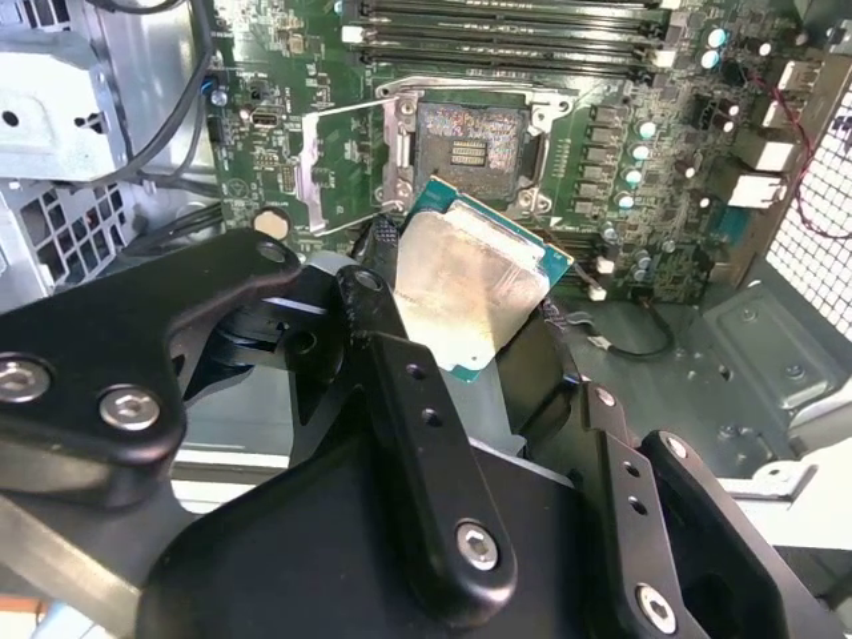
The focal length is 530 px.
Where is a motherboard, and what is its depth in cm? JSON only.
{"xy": [622, 127], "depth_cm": 28.1}
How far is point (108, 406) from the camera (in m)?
0.06
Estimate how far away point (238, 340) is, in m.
0.10
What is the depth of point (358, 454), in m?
0.07
